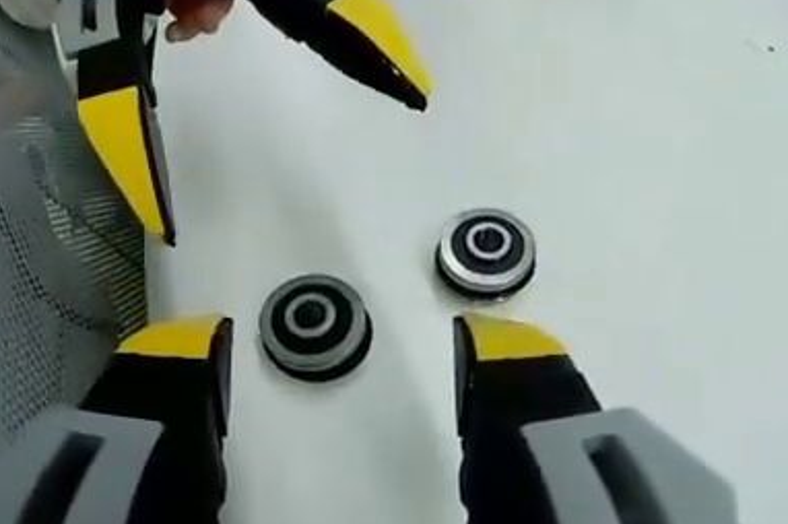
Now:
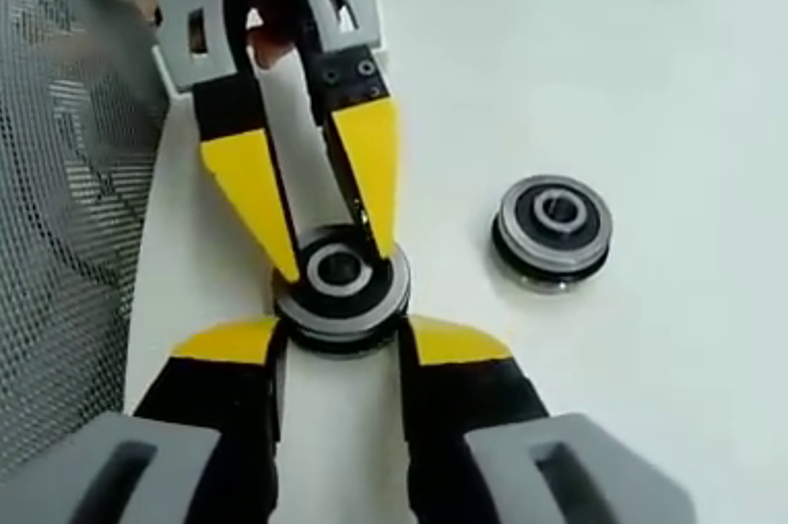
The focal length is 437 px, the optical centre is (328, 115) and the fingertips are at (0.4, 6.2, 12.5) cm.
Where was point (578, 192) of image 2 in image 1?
[504, 222]
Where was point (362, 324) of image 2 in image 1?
[333, 357]
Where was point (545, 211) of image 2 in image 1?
[476, 243]
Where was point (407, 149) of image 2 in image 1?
[352, 187]
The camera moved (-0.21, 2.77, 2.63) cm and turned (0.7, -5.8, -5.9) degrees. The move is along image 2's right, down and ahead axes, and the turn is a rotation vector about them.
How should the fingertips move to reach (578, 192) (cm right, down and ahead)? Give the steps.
Match in image 1: (504, 222)
Lens distortion: large, but it has little effect on this depth
Corrected for the turn = (504, 222) rotated by (-0.7, 5.8, 5.9) degrees = (545, 254)
Shift in y = 254 - 192 = 62 px
Pixels from centre = 254 - 115 = 139 px
Depth = (focal length · move down - pixels from centre · move ahead) / shift = (437 · 2.77 - 139 · 2.63) / 62 = (1210.49 - 365.57) / 62 = 844.92 / 62 = 13.6 cm
Right of the camera ≈ 8.9 cm
Down from the camera ≈ 2.8 cm
Offset = (right, down, depth) - fingertips = (8.9, 2.8, 13.6) - (0.4, 6.2, 12.5) = (8.5, -3.4, 1.1) cm
Would the fingertips close on that exact spot? no
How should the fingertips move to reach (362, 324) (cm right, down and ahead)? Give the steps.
Match in image 1: (333, 357)
Lens distortion: too large to triangulate
Depth ≈ 11.2 cm
Right of the camera ≈ 1.0 cm
Down from the camera ≈ 5.9 cm
Offset = (right, down, depth) - fingertips = (1.0, 5.9, 11.2) - (0.4, 6.2, 12.5) = (0.6, -0.3, -1.3) cm
Would the fingertips close on that exact spot? yes
